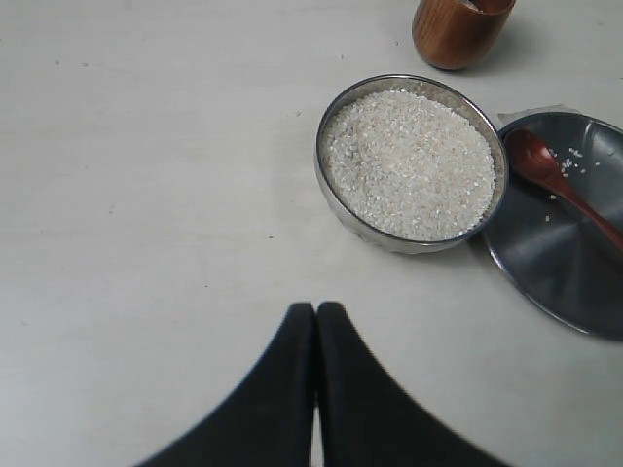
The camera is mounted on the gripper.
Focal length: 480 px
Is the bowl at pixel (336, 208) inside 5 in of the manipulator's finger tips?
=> No.
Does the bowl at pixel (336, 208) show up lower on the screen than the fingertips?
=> No.
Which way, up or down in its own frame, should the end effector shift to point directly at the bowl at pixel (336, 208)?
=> Down.
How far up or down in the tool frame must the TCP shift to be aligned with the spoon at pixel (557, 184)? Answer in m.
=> Down 0.047 m.
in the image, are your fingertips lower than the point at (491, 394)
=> No.
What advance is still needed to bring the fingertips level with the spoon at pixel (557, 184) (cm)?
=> 28.1 cm.
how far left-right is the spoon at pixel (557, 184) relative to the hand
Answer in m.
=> Right 0.203 m.
